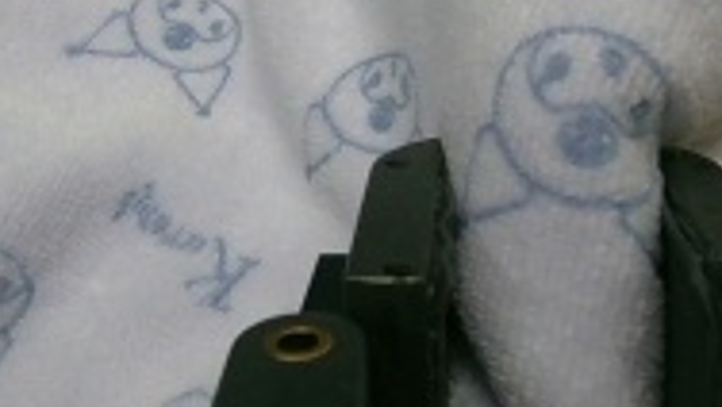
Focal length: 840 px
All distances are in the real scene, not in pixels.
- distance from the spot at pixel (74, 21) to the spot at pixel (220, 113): 1.3 in
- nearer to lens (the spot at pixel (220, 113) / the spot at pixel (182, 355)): The spot at pixel (182, 355)
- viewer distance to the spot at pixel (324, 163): 4.7 in
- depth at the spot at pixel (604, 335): 3.2 in
